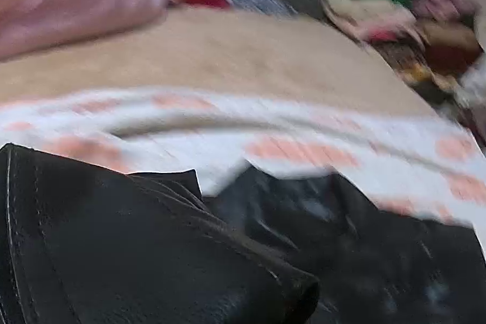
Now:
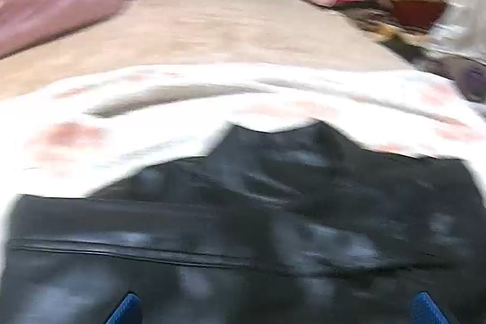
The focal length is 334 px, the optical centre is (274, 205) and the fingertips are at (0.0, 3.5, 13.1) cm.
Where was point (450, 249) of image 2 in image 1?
[441, 321]
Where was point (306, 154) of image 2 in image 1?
[314, 206]
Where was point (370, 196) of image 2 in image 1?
[371, 257]
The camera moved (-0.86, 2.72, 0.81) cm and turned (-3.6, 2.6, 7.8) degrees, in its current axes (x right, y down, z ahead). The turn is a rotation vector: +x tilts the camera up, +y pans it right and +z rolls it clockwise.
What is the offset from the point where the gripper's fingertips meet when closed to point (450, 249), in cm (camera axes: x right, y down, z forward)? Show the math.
Same point in image 1: (441, 321)
Lens distortion: too large to triangulate
Estimated depth ≈ 27.3 cm
Right of the camera ≈ 16.1 cm
Down from the camera ≈ 4.1 cm
From the fingertips = (right, down, depth) - fingertips = (16.1, 4.1, 27.3) - (0.0, 3.5, 13.1) = (16.1, 0.6, 14.2) cm
Would the fingertips close on that exact spot? no
